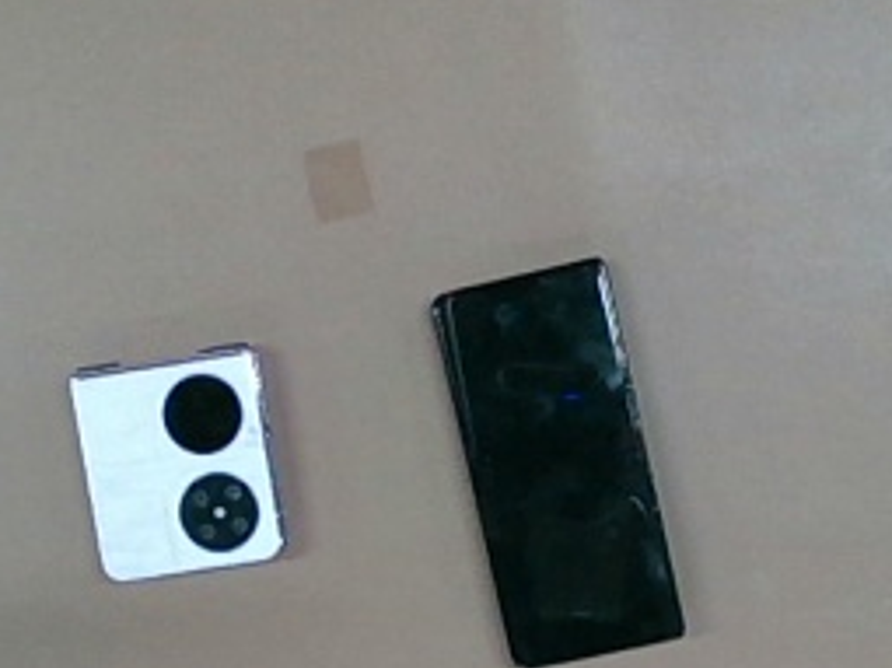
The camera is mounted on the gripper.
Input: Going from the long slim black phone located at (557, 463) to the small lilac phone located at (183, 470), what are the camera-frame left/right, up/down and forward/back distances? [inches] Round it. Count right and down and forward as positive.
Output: -6, 0, 0
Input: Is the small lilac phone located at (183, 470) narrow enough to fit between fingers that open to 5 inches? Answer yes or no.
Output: yes
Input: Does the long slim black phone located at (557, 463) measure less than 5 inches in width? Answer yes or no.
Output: yes
